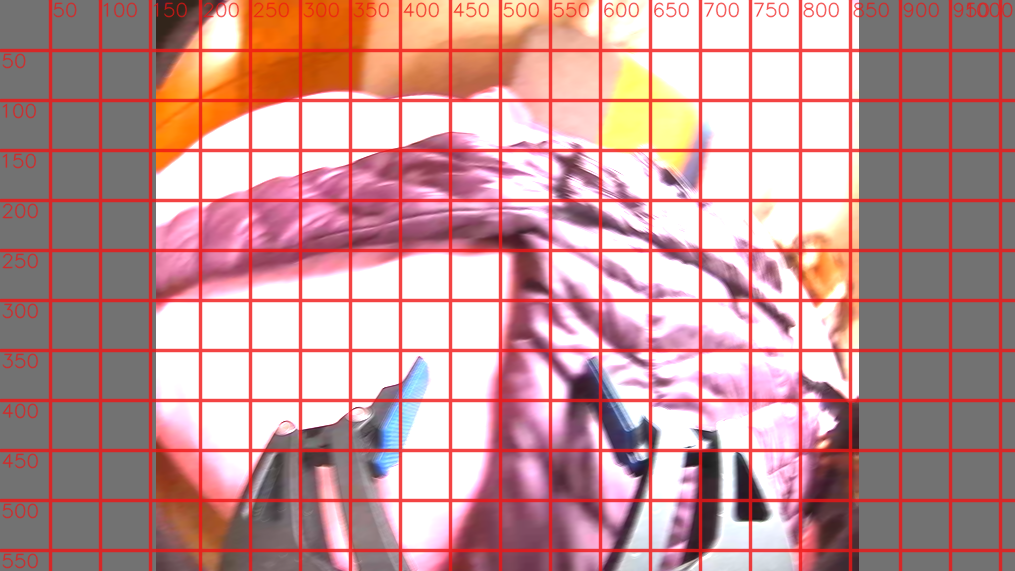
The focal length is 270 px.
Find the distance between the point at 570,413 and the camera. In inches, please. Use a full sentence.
From the viewpoint of this photo, the point at 570,413 is 4.4 inches away.

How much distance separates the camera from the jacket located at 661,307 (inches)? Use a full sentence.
The jacket located at 661,307 lies at roughly 6.4 inches from the camera.

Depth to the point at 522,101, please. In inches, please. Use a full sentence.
The camera sees the point at 522,101 at a depth of 30.2 inches.

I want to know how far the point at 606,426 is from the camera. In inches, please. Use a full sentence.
Looking through the camera, the point at 606,426 is about 3.4 inches away.

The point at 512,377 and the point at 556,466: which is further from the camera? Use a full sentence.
Of the point at 512,377 and the point at 556,466, the camera is farther from the point at 512,377.

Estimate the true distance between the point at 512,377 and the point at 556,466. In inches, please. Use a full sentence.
The point at 556,466 lies at a distance from the point at 512,377 of about 1.8 inches.

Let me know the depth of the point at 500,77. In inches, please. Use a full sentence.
The depth of the point at 500,77 is 32.4 inches.

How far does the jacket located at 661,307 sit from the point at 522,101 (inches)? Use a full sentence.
As the crow flies, the point at 522,101 to the jacket located at 661,307 is 35.4 inches.

